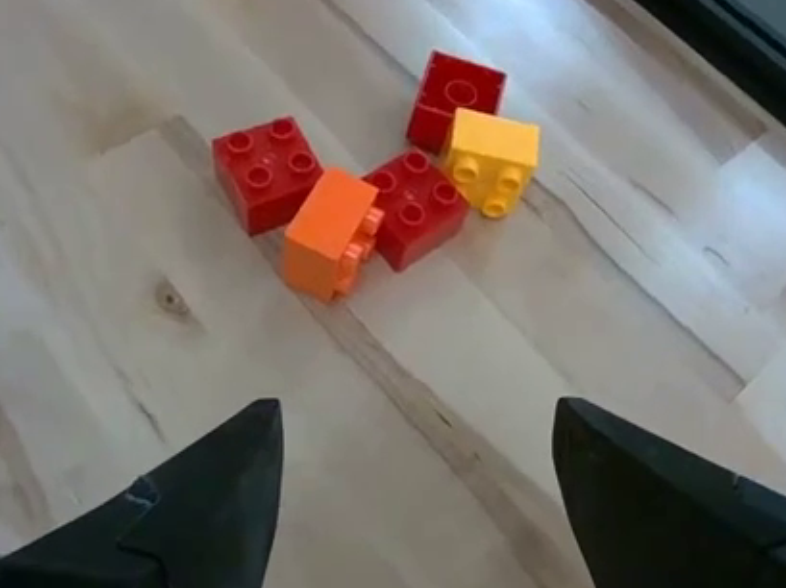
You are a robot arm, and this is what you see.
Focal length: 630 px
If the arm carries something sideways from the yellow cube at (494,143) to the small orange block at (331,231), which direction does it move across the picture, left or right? left
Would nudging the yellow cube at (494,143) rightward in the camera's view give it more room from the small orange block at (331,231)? yes
